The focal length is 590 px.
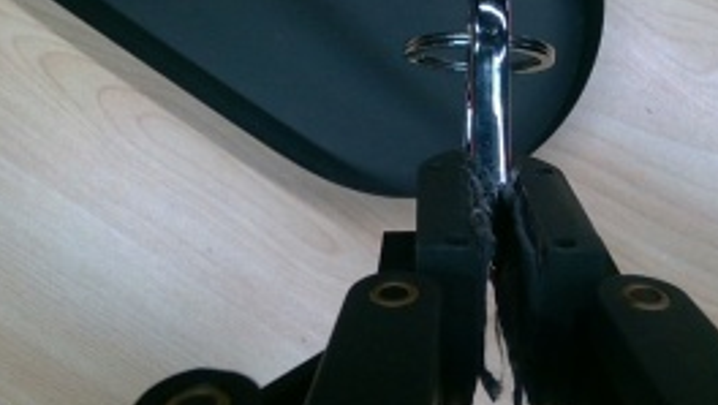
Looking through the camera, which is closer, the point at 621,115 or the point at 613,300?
the point at 613,300

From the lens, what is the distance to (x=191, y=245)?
0.27 metres

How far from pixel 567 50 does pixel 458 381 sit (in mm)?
204

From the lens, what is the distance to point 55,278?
27.6 cm

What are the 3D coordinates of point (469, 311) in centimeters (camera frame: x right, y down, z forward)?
(1.5, 1.5, 7.9)

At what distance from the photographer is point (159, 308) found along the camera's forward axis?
0.27 m

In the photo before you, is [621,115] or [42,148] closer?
[621,115]

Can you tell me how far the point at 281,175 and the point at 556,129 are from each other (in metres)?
0.12

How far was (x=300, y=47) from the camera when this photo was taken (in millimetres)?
262

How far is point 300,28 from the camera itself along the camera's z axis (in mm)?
263

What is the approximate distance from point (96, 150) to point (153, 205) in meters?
0.04

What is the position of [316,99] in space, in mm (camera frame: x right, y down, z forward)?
(-17, -45, 261)

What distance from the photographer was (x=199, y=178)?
268 mm

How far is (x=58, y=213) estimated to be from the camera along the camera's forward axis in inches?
10.86

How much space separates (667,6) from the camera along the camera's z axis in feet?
0.79

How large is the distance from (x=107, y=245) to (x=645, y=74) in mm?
246

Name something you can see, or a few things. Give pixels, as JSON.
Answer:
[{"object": "chrome clasp", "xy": [488, 107]}, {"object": "thin key ring", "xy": [433, 55]}]

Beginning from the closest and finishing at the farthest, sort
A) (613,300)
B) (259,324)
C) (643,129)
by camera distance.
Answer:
1. (613,300)
2. (643,129)
3. (259,324)
